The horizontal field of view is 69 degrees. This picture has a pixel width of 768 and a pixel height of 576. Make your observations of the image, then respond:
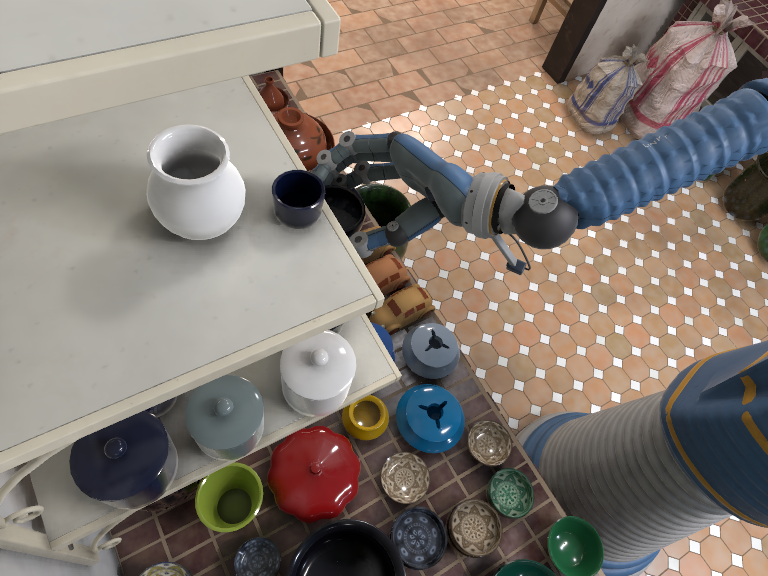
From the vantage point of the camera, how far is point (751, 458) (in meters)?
1.014

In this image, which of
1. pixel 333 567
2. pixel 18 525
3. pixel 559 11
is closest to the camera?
pixel 18 525

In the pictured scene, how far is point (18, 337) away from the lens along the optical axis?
590mm

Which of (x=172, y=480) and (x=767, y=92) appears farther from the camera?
(x=172, y=480)

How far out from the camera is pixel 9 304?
1.987ft

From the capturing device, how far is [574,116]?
3.135 m

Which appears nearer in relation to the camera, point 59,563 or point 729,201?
point 59,563

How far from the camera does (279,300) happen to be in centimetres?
65.8

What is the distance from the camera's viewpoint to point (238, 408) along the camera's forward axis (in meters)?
0.888

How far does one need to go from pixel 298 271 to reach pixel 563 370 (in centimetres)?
192.7

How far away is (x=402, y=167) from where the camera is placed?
0.794 meters

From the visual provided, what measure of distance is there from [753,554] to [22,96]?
2657 millimetres

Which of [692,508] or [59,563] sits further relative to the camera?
[692,508]

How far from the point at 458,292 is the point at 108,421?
2002 mm

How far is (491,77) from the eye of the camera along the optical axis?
3.242 m

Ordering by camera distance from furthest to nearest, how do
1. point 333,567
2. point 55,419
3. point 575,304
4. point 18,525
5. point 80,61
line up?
point 575,304, point 333,567, point 18,525, point 55,419, point 80,61

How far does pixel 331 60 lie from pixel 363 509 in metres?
2.515

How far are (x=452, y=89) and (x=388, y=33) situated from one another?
555mm

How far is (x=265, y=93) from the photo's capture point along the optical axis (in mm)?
1972

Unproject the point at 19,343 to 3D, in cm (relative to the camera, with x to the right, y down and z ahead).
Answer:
(-38.6, 5.9, 58.7)

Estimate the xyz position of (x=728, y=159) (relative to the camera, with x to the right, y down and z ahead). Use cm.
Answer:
(41.4, -15.4, 66.4)

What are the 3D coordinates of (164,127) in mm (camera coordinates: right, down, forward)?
(-302, -221, 762)

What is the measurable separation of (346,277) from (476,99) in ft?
8.911
